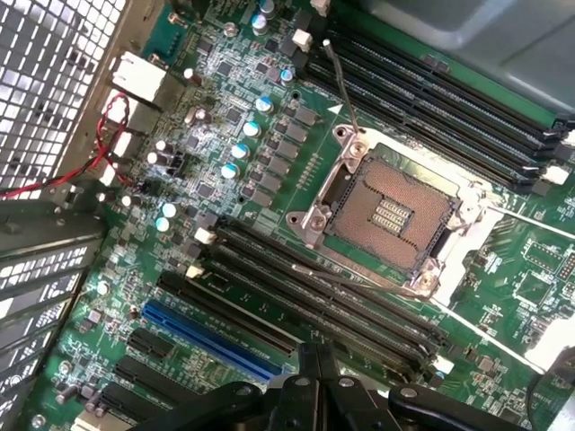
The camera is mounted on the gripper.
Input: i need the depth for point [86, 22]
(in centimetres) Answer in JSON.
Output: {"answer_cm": 14.9}
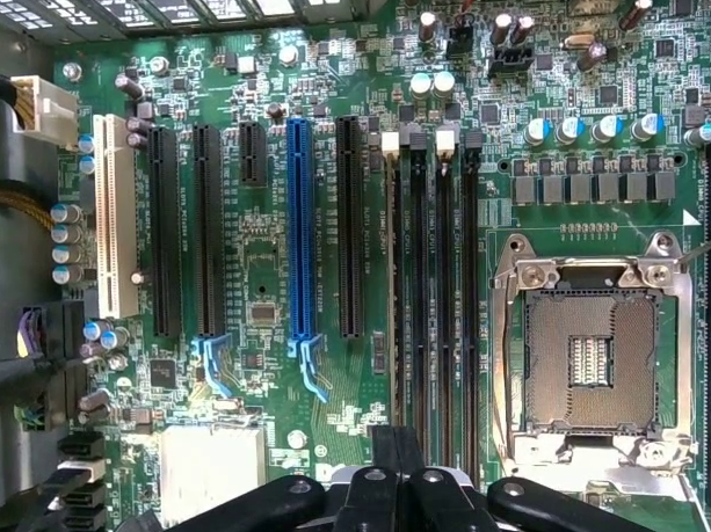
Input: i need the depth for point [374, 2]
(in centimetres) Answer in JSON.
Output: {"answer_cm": 19.0}
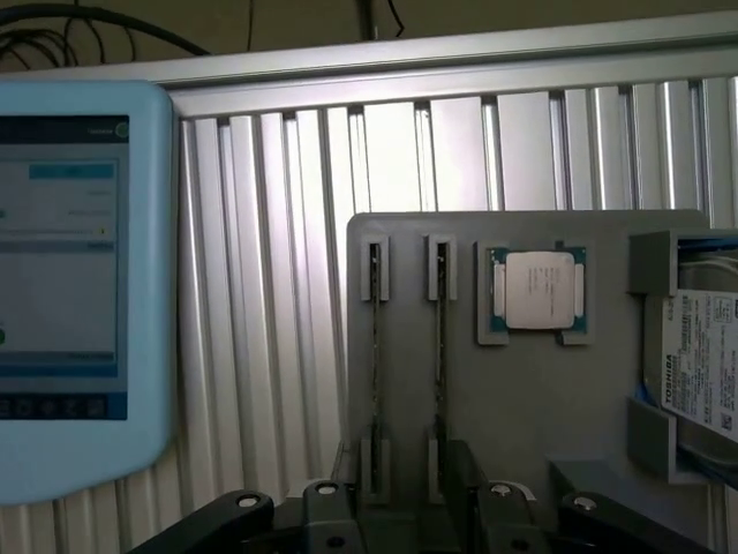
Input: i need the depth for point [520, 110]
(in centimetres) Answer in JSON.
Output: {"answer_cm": 26.8}
